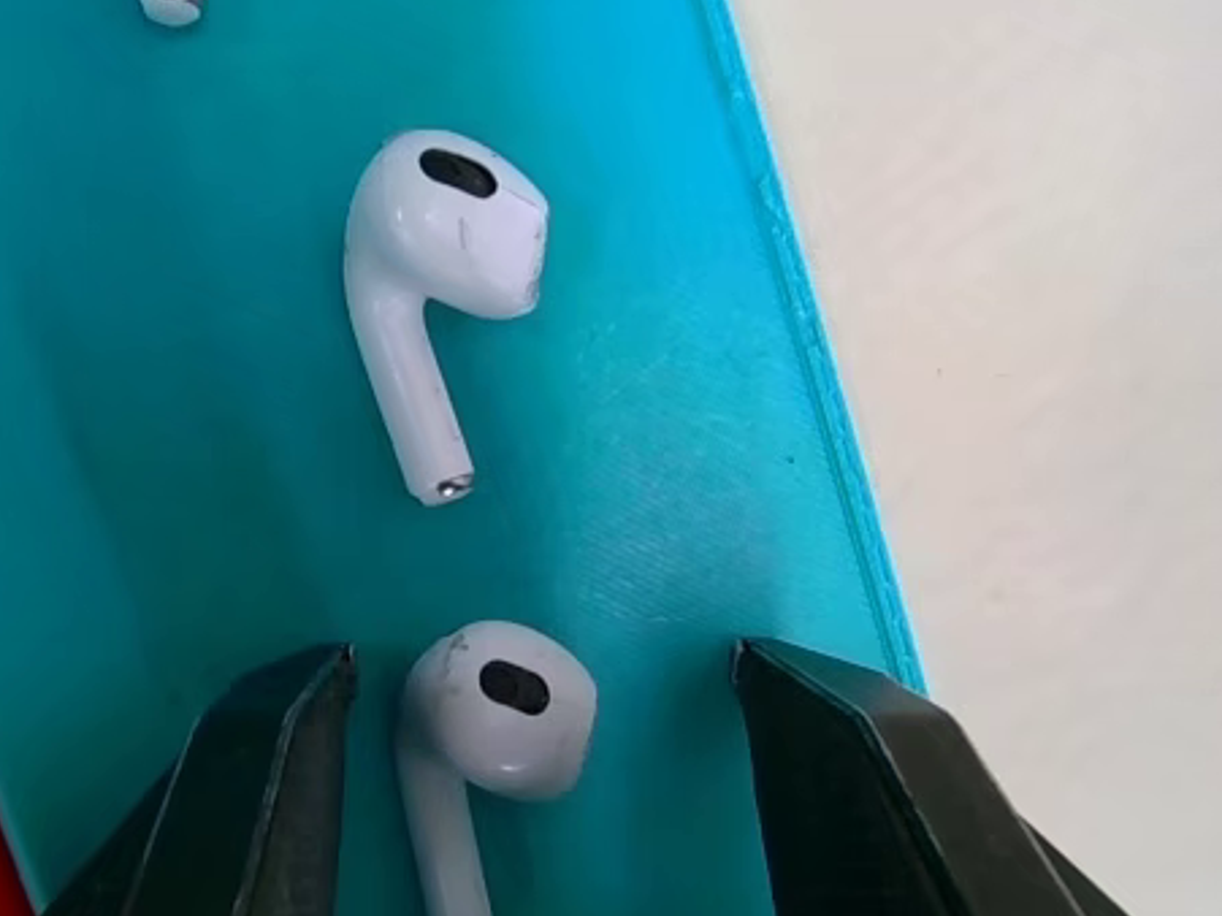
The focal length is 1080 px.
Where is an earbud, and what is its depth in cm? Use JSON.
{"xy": [445, 223], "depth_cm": 9.0}
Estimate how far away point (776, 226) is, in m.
0.103
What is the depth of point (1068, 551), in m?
0.114
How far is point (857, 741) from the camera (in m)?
0.073
